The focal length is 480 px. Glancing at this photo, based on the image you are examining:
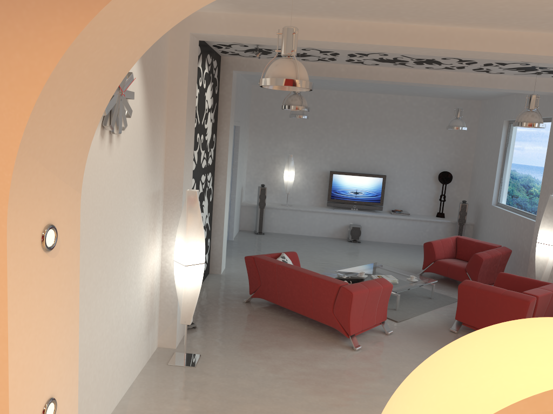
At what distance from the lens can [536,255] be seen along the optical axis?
7236mm

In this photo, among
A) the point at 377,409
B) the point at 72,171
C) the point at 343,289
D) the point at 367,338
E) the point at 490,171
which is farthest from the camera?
the point at 490,171

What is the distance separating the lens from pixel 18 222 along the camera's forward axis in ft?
5.16

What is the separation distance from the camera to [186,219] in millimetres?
4620

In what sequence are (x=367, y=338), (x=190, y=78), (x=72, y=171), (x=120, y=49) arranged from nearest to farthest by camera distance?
(x=120, y=49)
(x=72, y=171)
(x=190, y=78)
(x=367, y=338)

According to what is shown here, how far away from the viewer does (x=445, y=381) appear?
180 cm

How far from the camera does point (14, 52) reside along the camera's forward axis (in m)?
1.43

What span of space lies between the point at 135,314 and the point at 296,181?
7953 millimetres

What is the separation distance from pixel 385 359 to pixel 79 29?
4.84 meters

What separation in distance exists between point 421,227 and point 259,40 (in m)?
7.77

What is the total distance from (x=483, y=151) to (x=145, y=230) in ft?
29.6

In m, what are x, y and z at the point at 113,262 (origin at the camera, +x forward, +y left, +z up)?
(3.73, 1.27, -0.43)

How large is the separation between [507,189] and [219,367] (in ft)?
24.9

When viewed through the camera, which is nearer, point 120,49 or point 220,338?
point 120,49

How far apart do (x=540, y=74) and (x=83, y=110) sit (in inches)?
274

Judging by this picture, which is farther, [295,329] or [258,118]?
[258,118]

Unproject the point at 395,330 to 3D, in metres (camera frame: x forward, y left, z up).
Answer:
(6.16, -1.53, -1.59)

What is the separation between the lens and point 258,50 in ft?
21.9

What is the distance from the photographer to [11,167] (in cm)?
148

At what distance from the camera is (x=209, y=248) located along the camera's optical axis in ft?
25.5

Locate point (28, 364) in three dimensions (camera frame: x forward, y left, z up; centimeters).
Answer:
(170, 88, -56)

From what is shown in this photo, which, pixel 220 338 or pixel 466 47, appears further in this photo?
pixel 220 338

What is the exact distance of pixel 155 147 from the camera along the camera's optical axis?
4546 millimetres
